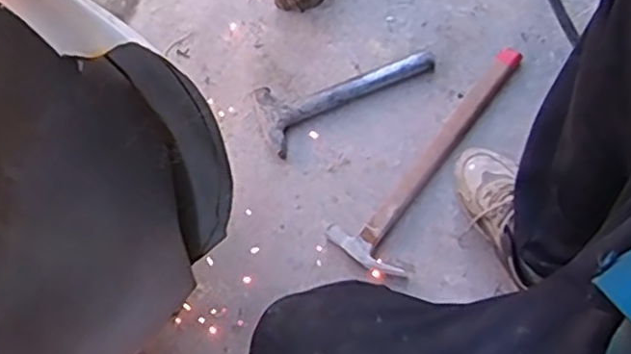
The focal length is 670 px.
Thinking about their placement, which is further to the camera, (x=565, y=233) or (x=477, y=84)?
(x=477, y=84)

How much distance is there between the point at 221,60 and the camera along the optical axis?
3.795 ft

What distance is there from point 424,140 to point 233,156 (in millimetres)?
304

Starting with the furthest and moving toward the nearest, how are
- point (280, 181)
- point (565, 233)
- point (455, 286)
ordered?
point (280, 181) > point (455, 286) > point (565, 233)

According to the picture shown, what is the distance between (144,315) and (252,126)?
0.42m

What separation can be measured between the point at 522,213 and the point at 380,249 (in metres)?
0.25

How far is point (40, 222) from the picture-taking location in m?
0.63

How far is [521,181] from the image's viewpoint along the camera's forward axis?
2.669 feet

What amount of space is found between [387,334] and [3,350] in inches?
13.45

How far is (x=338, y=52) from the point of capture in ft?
3.64

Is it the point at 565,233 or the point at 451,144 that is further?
the point at 451,144

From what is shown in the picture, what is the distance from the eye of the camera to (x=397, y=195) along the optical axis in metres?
1.00

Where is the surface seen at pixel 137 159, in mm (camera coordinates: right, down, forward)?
(-191, -19, 723)

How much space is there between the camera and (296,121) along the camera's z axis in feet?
3.50

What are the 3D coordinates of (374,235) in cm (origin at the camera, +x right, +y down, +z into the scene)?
(8.6, 8.5, 98.5)

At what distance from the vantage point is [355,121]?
1.07 metres

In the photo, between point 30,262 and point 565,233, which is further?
point 565,233

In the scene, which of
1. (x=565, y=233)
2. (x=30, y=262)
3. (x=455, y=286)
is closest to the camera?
(x=30, y=262)

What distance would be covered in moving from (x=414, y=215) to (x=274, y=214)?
0.710 feet

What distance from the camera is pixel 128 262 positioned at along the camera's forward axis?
73.1 cm

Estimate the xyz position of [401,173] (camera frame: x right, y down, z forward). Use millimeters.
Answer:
(130, -5, 1021)

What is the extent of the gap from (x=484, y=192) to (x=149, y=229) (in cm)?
45.1

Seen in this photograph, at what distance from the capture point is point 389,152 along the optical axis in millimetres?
1040
